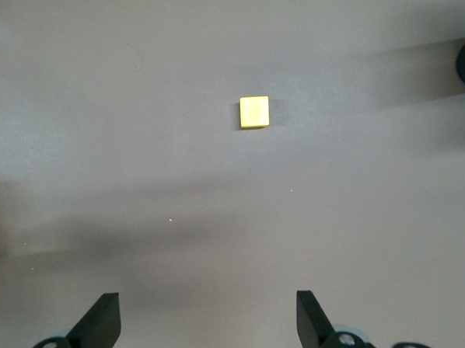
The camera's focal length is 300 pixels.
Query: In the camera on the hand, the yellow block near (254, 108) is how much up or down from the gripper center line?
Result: Up by 15.4 cm
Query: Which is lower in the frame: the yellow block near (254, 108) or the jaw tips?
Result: The jaw tips
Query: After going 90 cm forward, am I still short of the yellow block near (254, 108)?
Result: No
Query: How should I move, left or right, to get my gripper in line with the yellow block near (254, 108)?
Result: Right
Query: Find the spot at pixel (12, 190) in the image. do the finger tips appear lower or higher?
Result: Lower
